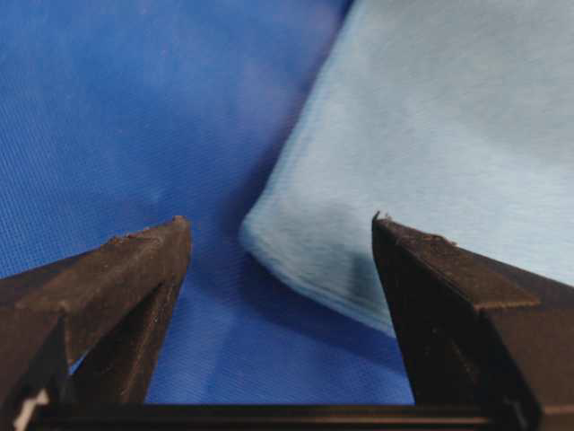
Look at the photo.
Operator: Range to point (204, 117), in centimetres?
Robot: ~17.9 centimetres.
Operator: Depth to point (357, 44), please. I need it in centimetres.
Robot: ~18.6 centimetres.
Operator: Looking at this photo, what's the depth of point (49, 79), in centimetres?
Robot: ~18.8 centimetres.
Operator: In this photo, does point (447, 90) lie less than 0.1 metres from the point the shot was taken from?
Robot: Nope.
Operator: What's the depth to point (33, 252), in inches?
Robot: ~6.6 inches.
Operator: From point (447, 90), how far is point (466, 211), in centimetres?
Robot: ~4.0 centimetres.
